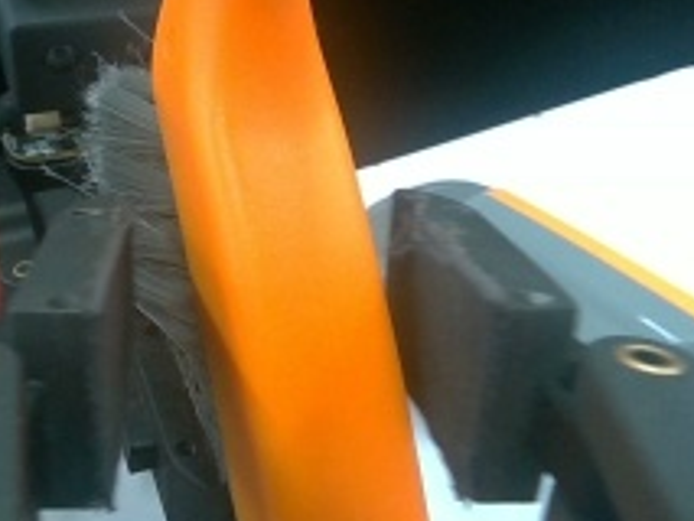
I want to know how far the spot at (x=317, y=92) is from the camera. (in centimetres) 9.4 centimetres
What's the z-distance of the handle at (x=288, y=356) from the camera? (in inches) 3.4 inches
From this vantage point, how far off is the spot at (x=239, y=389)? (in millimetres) 91 millimetres
